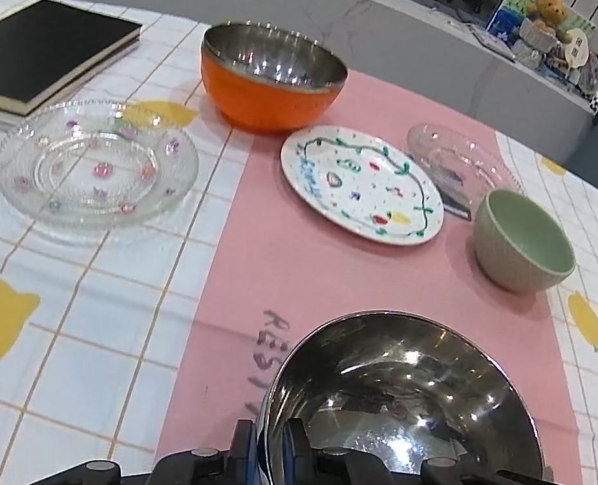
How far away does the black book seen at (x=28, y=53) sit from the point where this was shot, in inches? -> Roughly 14.5 in
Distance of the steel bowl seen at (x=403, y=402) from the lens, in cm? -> Roughly 20.6 cm
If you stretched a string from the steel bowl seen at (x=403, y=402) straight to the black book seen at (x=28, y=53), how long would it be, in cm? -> Roughly 41.9 cm
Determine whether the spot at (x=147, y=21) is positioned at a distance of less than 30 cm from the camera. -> Nope
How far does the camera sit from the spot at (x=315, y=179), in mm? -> Roughly 388 mm
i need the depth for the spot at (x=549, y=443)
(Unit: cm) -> Roughly 28.7 cm
